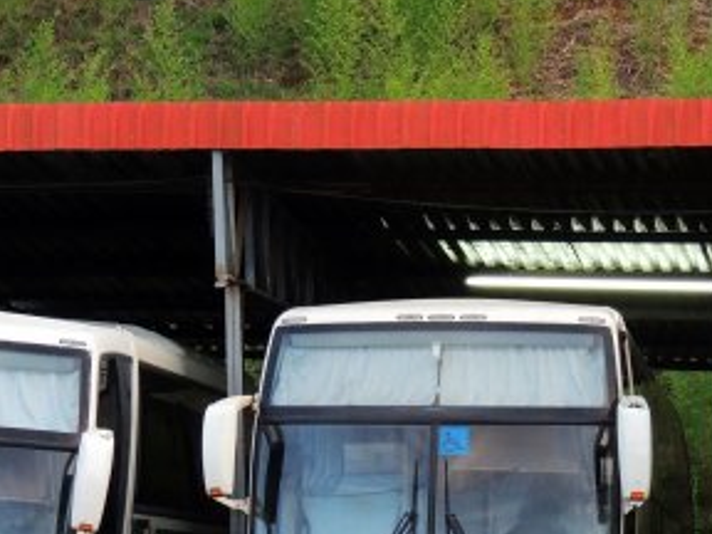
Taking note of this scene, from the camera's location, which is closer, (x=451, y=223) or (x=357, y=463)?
(x=357, y=463)

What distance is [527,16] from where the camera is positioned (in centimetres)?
6402

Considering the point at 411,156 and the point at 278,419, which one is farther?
the point at 411,156

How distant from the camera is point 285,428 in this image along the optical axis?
52.9 ft

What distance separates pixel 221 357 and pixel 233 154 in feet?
42.9

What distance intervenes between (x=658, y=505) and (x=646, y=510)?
1.61 m

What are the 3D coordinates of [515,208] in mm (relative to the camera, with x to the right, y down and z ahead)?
(1334, -486, 21013)

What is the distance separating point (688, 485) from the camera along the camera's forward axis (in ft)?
81.5

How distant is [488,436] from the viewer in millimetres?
15982

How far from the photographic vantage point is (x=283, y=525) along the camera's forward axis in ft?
52.2

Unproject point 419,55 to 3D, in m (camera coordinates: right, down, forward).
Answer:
(1.58, -5.27, 62.99)

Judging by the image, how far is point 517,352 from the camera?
53.4 feet

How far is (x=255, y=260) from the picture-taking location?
66.0 feet

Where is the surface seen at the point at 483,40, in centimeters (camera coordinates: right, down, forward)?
(295, -523, 5839)

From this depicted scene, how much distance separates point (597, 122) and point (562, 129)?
0.84 ft

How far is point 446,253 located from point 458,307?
7.23 m

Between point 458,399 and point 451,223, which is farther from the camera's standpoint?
point 451,223

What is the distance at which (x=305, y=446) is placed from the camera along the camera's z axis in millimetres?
16067

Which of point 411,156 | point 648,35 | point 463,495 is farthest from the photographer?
point 648,35

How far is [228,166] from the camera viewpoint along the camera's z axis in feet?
62.3

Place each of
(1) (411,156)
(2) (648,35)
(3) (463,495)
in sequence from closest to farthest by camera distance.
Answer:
(3) (463,495), (1) (411,156), (2) (648,35)

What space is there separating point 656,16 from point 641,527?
47.4m

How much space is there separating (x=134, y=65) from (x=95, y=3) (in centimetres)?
484
